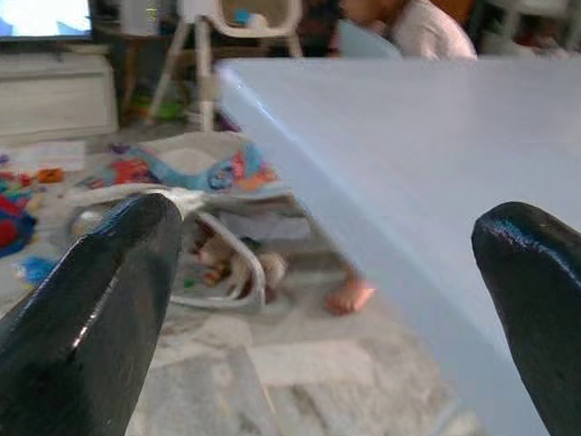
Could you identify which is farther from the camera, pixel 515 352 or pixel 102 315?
pixel 515 352

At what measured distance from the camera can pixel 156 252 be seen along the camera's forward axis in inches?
3.41

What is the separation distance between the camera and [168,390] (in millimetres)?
984

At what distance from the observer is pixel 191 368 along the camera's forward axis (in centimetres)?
103.3

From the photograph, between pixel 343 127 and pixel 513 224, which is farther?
pixel 343 127

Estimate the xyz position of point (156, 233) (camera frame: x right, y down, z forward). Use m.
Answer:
(-0.025, 0.003, 0.086)

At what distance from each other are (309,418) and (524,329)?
962mm

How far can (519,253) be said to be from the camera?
86mm

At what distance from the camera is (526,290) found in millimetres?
85

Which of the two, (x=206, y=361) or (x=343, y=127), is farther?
(x=206, y=361)

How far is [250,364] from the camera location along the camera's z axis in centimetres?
105.4

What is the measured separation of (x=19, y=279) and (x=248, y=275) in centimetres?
58.6

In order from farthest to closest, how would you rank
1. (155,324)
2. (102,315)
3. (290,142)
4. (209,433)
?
1. (209,433)
2. (290,142)
3. (155,324)
4. (102,315)

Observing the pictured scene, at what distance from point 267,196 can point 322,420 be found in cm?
47.7

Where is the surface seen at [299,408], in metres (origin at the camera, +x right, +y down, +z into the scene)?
(0.019, 0.395, 0.983)

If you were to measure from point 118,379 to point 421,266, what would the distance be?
6.90 inches

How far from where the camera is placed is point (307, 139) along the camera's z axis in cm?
33.1

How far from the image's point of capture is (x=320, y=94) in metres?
0.416

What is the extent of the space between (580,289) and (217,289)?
3.901 feet

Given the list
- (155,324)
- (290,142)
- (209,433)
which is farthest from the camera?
(209,433)

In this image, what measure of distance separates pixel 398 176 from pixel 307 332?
90.3 centimetres

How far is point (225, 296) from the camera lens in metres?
1.201

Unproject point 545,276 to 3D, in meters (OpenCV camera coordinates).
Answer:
(0.043, 0.010, 0.079)
